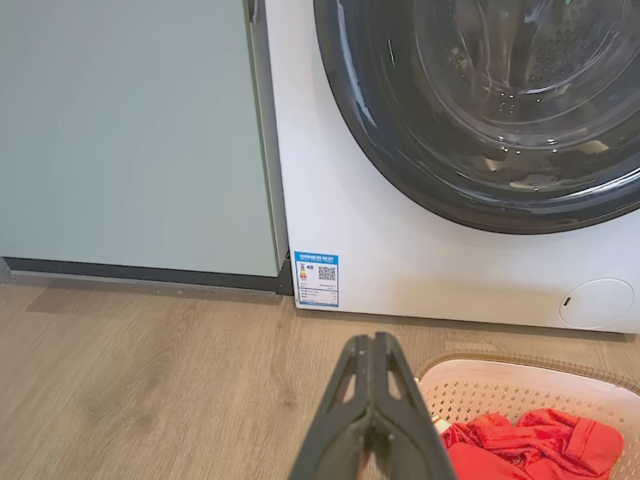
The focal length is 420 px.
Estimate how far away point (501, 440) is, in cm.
51.0
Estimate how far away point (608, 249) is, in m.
0.605
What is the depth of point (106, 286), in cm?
79.1
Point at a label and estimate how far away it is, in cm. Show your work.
Pixel: (314, 265)
Endpoints: (295, 279), (337, 279)
Size in pixels = 337 − 295 = 42 px
Real size ≈ 6.8 cm
Distance = focal length × real size ÷ size in pixels = 420 × 6.8 ÷ 42 = 68.0 cm
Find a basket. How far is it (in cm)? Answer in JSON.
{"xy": [471, 384], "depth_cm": 52.5}
